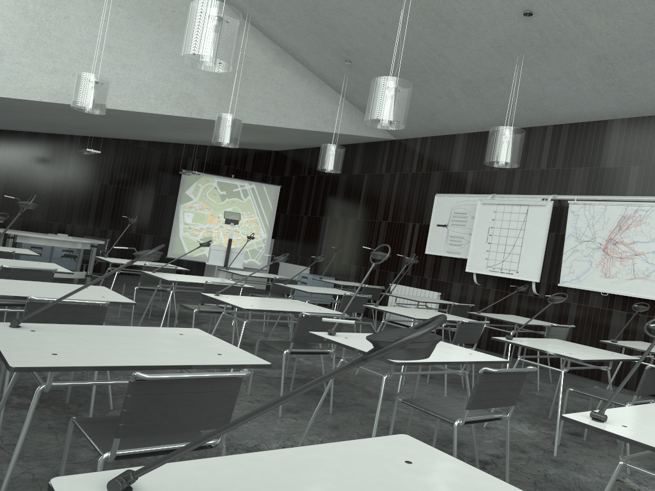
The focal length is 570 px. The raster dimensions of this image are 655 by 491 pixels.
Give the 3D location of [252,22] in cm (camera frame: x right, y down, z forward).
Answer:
(-110, -327, 829)

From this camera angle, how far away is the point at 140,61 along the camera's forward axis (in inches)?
292

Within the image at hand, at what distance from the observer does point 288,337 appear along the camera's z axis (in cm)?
679

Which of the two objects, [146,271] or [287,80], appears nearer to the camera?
[146,271]

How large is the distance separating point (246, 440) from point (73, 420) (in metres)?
1.37

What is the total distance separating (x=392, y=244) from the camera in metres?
9.91

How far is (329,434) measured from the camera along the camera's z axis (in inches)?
138

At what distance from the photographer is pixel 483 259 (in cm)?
809

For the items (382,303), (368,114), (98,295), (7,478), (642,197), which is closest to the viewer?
(7,478)

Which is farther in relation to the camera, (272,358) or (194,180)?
(194,180)

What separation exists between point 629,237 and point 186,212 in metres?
7.97

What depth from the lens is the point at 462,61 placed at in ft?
23.8

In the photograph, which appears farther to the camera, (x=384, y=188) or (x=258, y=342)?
(x=384, y=188)

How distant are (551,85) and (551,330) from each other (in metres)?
3.13

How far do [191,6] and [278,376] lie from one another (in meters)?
2.93

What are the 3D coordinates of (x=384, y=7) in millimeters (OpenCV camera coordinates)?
(682, -2865, 6838)

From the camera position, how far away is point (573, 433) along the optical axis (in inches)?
170

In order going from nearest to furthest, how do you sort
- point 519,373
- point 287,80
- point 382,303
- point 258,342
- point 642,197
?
point 519,373 < point 258,342 < point 642,197 < point 287,80 < point 382,303

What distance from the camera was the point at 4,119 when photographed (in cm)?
853

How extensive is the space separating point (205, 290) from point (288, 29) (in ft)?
15.4

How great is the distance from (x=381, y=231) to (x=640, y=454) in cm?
820

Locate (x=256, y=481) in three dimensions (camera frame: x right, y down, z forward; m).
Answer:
(-0.14, 0.47, 1.12)

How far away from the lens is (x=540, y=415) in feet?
15.5
